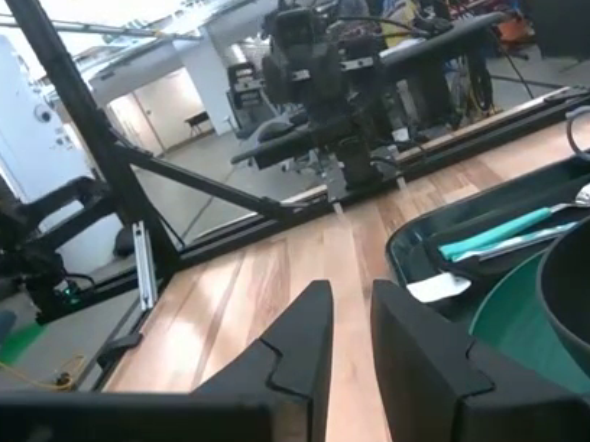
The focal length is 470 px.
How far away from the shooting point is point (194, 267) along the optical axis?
785 millimetres

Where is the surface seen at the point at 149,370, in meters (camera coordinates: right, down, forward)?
(-0.161, 0.166, 0.526)

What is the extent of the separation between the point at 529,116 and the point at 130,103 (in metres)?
4.237

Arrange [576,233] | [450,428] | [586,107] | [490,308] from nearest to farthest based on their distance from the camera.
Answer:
[450,428] < [576,233] < [490,308] < [586,107]

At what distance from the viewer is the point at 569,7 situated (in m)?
3.894

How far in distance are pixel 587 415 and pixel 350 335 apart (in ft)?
1.325

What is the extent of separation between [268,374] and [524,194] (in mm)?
530

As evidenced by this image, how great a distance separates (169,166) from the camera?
0.752 m

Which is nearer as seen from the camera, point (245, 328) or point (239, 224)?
point (245, 328)

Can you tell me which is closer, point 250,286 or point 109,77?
point 250,286

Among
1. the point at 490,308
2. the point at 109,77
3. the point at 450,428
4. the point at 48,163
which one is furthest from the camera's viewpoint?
the point at 109,77

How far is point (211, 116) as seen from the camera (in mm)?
4577

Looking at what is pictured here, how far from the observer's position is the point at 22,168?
12.086ft

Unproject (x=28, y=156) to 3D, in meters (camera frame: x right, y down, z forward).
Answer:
(-2.093, -0.505, 3.715)

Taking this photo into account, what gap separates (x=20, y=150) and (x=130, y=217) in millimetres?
3500

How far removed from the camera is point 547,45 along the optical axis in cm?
422.3

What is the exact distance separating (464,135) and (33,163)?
378.5 cm

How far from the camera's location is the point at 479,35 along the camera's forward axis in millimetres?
1174

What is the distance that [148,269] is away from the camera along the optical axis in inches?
29.33

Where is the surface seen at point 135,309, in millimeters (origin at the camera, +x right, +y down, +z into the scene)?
(-242, 135, 718)

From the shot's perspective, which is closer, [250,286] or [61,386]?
[250,286]

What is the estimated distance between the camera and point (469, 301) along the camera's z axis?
1.287 ft

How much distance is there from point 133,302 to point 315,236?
30.3 cm
